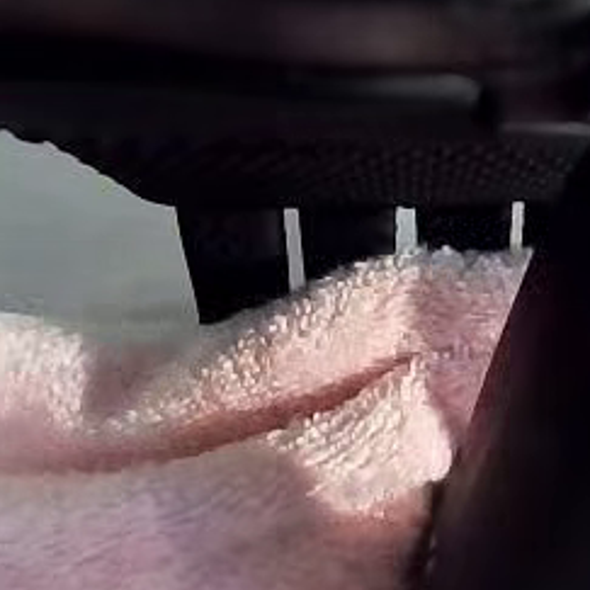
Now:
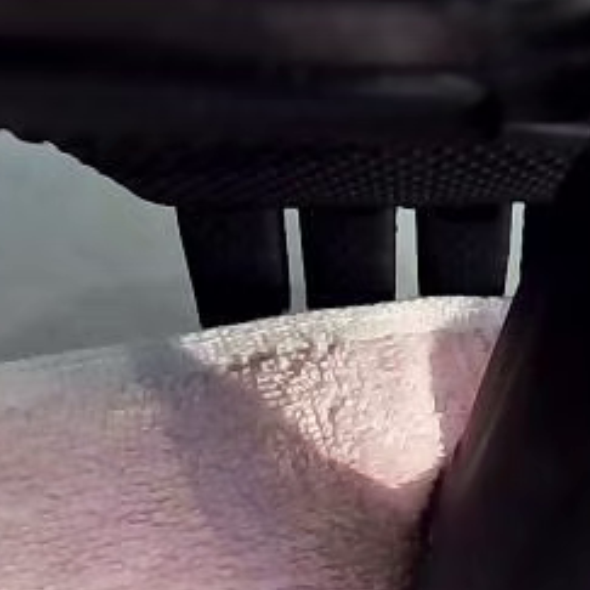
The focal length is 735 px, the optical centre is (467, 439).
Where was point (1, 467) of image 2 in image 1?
out of view
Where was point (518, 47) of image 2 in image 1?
on the gripper
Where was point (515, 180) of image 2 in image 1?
on the gripper
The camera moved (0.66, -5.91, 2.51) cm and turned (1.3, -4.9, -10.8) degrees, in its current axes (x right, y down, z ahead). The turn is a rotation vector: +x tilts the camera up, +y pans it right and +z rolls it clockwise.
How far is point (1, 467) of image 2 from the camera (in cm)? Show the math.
Same point in image 1: out of view, so can't triangulate
Depth by eye ≈ 8.6 cm
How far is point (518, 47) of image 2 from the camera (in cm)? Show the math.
Same point in image 1: it moves with the camera, so can't triangulate
Depth by eye ≈ 5.0 cm
